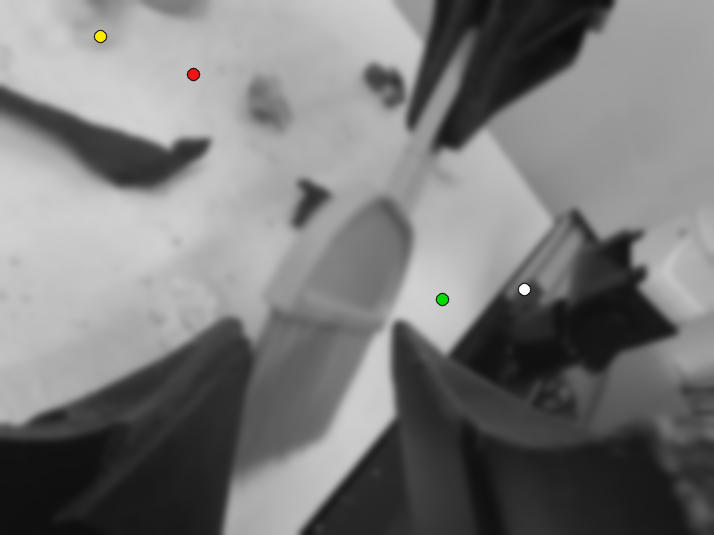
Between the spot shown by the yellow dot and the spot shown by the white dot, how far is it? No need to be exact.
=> ~460 mm
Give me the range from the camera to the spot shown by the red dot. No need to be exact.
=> ~391 mm
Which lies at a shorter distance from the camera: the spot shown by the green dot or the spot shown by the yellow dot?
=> The spot shown by the yellow dot
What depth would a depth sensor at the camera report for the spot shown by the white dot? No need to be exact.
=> ~532 mm
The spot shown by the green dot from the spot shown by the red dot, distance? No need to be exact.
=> ~293 mm
